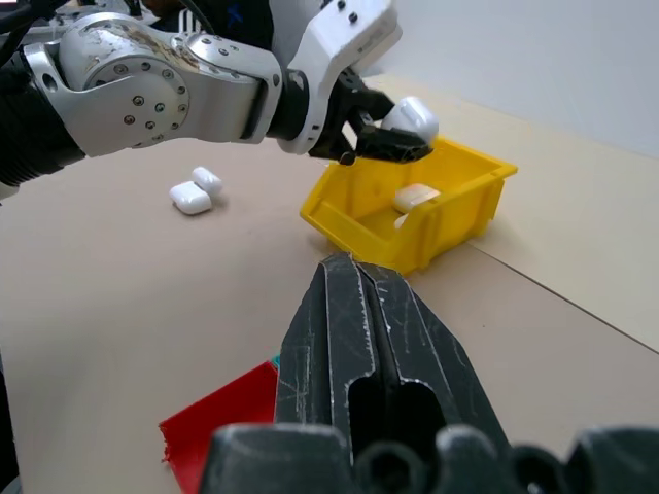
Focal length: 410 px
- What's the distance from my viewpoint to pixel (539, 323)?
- Somewhere near 327 mm.
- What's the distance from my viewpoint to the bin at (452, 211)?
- Somewhere near 356 mm.
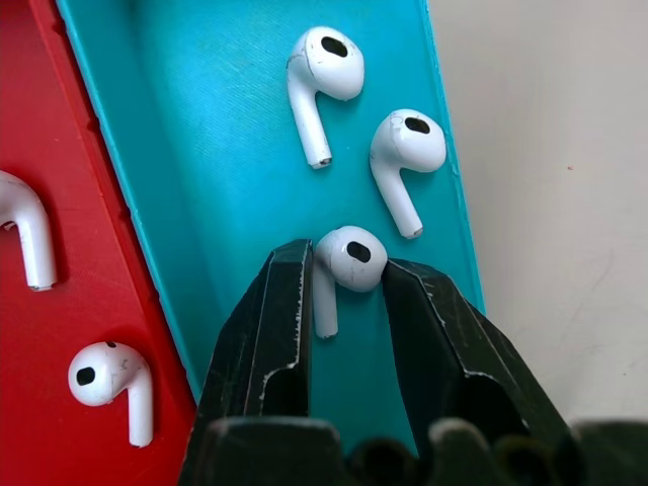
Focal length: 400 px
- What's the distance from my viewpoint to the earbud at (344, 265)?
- Somewhere near 94 mm.
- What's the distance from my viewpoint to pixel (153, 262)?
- Somewhere near 83 mm.
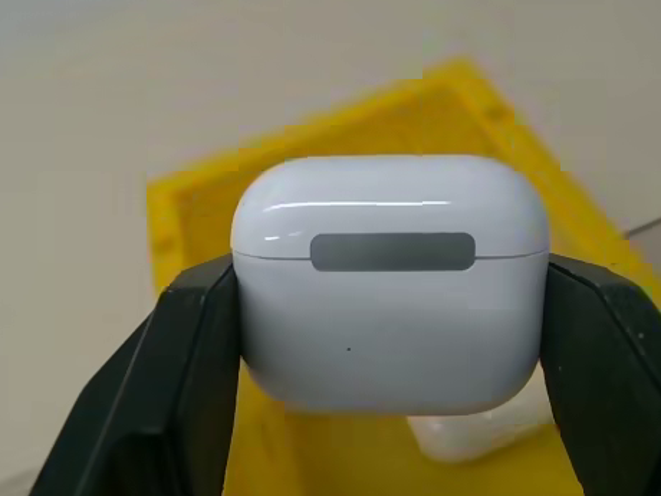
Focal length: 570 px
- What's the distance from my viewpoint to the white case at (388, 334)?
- Somewhere near 85 mm.
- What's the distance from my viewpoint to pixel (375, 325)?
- Somewhere near 85 mm.
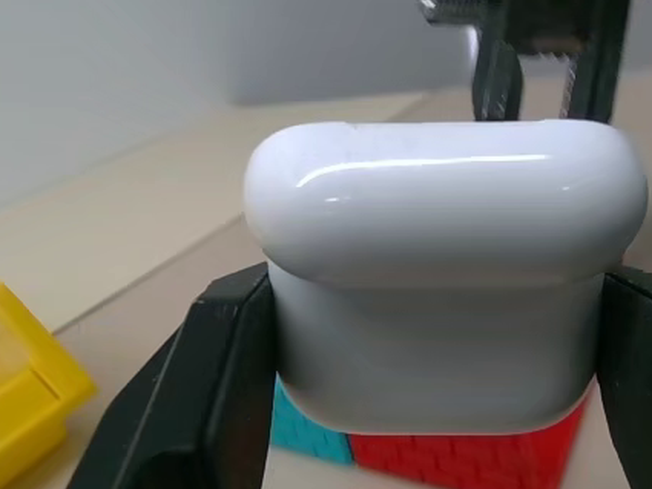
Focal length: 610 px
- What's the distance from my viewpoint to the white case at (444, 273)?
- Somewhere near 74 mm.
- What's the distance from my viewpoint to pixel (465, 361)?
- Somewhere near 85 mm.
